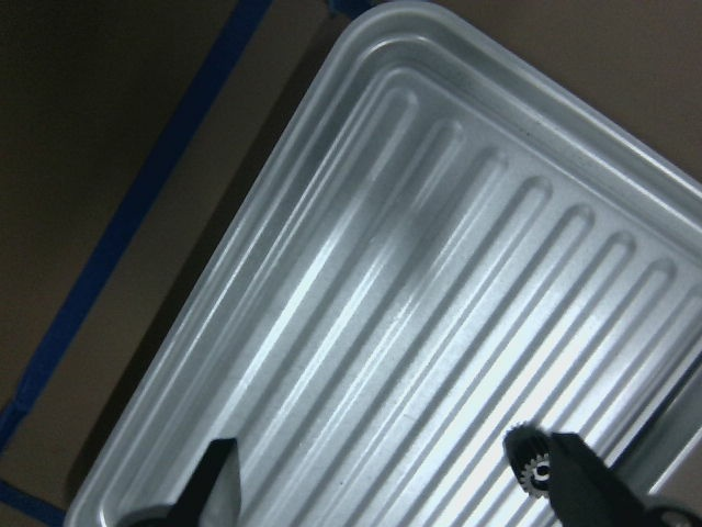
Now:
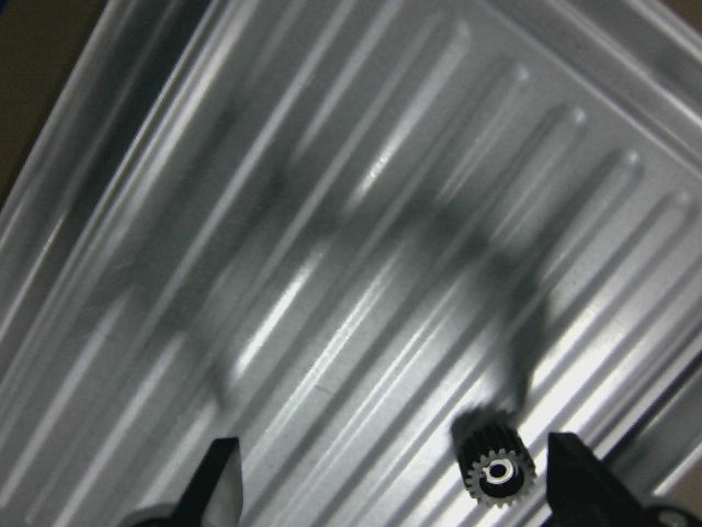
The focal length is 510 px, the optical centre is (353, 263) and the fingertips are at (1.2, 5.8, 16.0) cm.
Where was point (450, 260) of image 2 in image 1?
[500, 320]
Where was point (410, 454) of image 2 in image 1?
[474, 462]
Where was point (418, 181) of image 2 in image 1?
[475, 263]
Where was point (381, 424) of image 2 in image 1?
[451, 440]
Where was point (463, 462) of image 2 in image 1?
[516, 465]
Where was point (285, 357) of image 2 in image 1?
[380, 393]
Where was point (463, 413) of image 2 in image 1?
[513, 428]
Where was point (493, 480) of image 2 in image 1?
[539, 477]
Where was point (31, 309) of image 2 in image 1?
[192, 369]
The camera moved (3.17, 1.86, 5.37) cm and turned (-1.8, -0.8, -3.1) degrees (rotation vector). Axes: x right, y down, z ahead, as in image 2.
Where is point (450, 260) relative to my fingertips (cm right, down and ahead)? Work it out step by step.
Match in image 1: (500, 320)
Lens distortion: small
Without the rotation = (500, 320) rotated by (1.8, 0.8, 3.1) degrees = (504, 312)
Disparity in x = 504 − 450 = 54 px
Pixels from centre = 504 − 353 = 151 px
Depth = (focal length × move right − pixels from centre × move ahead) / disparity = (510 × 3.17 − 151 × 5.37) / 54 = (1616.7 − 810.87) / 54 = 805.83 / 54 = 14.9 cm
Right of the camera = (x − centre x) × depth / focal length = (450 − 353) × 14.9 / 510 = 2.8 cm
Down from the camera = (y − centre y) × depth / focal length = (260 − 263) × 14.9 / 510 = -0.1 cm
Offset = (right, down, depth) − fingertips = (2.8, -0.1, 14.9) − (1.2, 5.8, 16.0) = (1.6, -5.9, -1.1) cm
Between the fingers? no
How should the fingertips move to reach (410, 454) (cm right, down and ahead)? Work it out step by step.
Match in image 1: (474, 462)
Lens distortion: small
Without the rotation = (474, 462) rotated by (1.8, 0.8, 3.1) degrees = (470, 451)
Disparity in x = 470 − 410 = 60 px
Pixels from centre = 470 − 353 = 117 px
Depth = (focal length × move right − pixels from centre × move ahead) / disparity = (510 × 3.17 − 117 × 5.37) / 60 = (1616.7 − 628.29) / 60 = 988.41 / 60 = 16.5 cm
Right of the camera = (x − centre x) × depth / focal length = (410 − 353) × 16.5 / 510 = 1.8 cm
Down from the camera = (y − centre y) × depth / focal length = (454 − 263) × 16.5 / 510 = 6.2 cm
Offset = (right, down, depth) − fingertips = (1.8, 6.2, 16.5) − (1.2, 5.8, 16.0) = (0.6, 0.4, 0.5) cm
Between the fingers? yes
